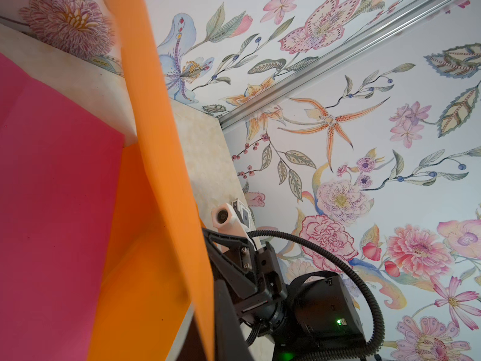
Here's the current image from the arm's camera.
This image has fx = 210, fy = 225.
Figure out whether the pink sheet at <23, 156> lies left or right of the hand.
left

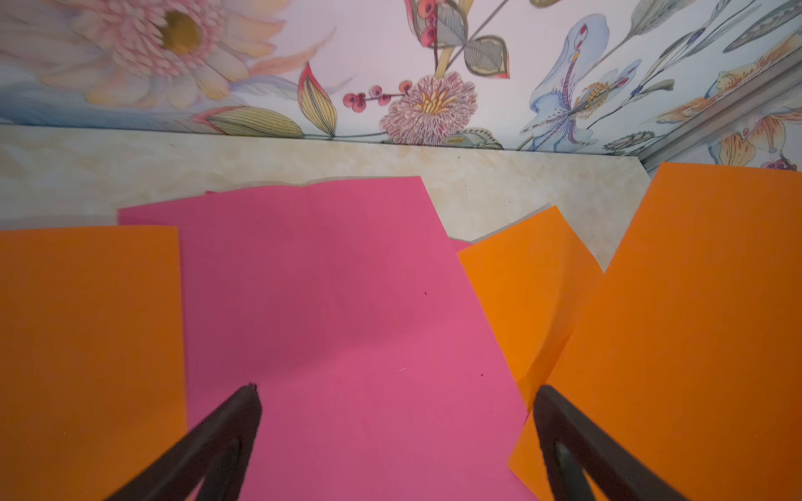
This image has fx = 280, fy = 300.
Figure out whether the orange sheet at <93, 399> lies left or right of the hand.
left

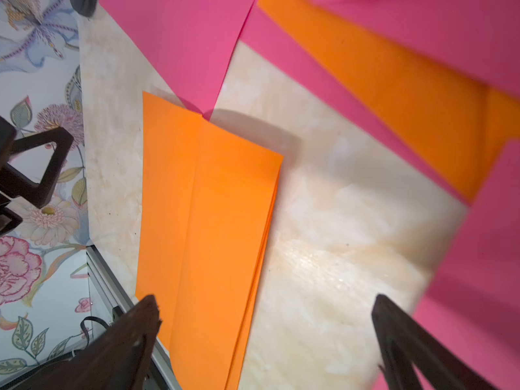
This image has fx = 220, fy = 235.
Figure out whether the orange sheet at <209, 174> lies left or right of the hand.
left

